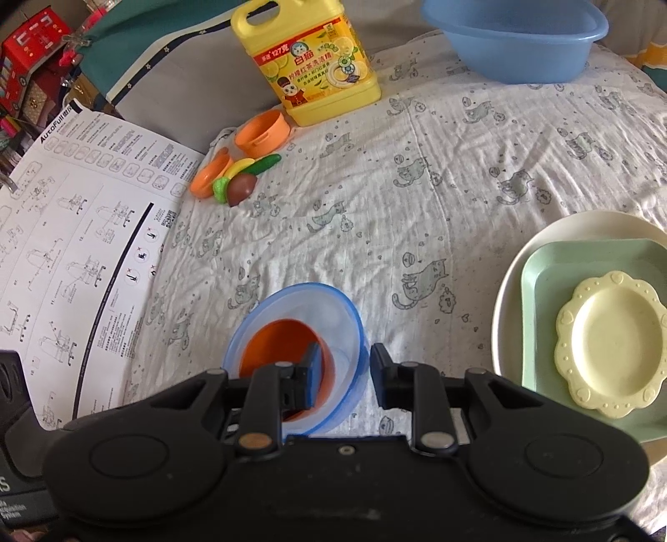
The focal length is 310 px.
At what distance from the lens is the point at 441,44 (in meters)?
0.39

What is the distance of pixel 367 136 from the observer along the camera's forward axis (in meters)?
0.37

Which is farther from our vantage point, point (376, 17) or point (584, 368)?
point (376, 17)

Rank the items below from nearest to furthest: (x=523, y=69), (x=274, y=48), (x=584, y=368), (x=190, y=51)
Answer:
(x=584, y=368), (x=523, y=69), (x=274, y=48), (x=190, y=51)

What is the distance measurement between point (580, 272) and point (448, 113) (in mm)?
256

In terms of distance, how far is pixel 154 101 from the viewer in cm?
55.9

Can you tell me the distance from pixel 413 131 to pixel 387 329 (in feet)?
0.80

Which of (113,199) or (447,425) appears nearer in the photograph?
(447,425)

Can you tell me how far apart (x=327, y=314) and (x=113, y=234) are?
21.60 inches

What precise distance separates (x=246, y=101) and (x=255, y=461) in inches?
26.97

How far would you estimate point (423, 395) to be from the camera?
7.5 cm

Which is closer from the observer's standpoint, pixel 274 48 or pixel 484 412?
pixel 484 412

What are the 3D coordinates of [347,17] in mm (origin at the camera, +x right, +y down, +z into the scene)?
(6, -461, 411)

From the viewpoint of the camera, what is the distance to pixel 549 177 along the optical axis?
0.23 meters

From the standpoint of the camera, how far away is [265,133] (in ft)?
1.39

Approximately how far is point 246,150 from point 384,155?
23.8cm

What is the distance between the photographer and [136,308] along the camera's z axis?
0.45 meters

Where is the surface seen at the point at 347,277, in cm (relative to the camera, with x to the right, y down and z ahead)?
(0.3, 0.1, 27.3)

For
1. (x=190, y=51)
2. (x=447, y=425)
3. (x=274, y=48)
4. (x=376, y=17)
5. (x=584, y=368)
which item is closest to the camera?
(x=447, y=425)

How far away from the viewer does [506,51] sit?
0.832 feet

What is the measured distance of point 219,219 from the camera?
1.401 feet

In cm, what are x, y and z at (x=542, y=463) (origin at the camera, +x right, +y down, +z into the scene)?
(3.8, 3.6, 4.2)

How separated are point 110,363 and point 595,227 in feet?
2.13
